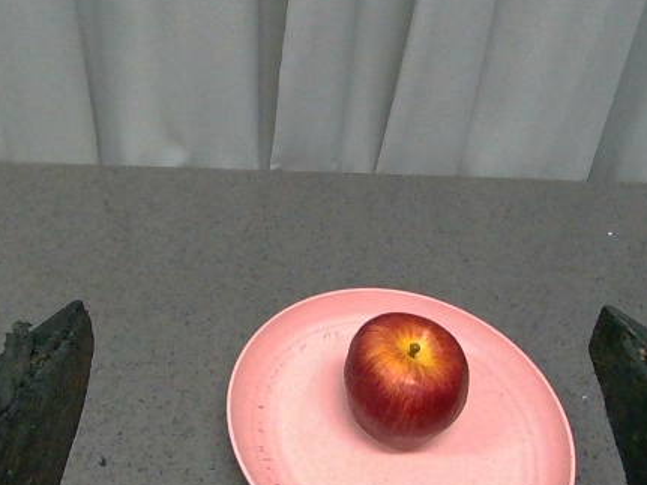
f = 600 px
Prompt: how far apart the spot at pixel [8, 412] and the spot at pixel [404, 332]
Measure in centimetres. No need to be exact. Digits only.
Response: 33

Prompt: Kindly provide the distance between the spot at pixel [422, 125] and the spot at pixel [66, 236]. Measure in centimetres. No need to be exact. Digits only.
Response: 40

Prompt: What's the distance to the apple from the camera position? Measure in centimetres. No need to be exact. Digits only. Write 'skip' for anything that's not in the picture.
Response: 37

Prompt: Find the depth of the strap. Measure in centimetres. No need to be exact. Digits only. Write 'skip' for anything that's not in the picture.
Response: skip

